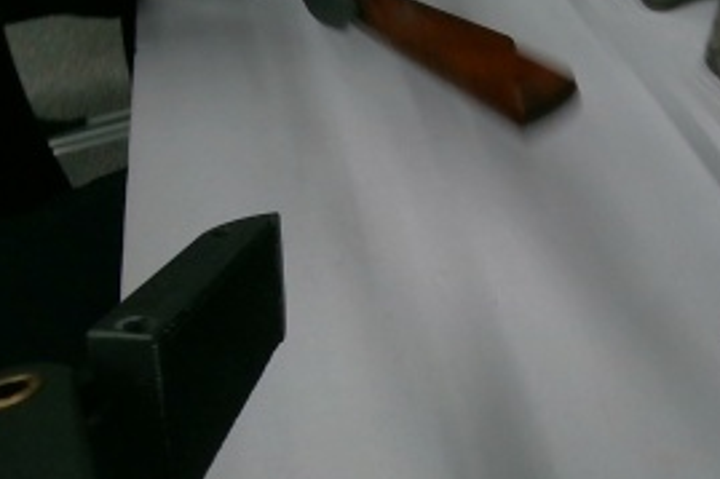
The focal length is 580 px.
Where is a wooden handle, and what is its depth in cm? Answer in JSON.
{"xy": [472, 54], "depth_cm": 14.7}
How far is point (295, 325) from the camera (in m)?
0.20
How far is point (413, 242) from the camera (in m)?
0.22
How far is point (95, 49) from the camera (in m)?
1.38
